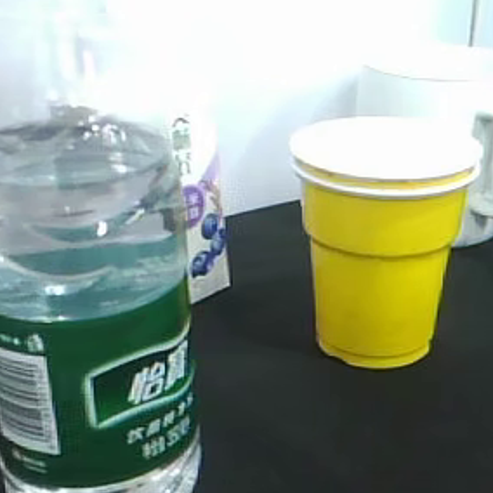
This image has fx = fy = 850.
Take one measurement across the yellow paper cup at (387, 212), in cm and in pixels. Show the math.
Physical span ≈ 10.2 cm
Edges: (387, 118), (387, 367)
Span in pixels = 367 − 118 = 249 px
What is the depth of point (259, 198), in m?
0.494
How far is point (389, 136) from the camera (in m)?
0.337
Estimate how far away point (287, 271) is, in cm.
41.5
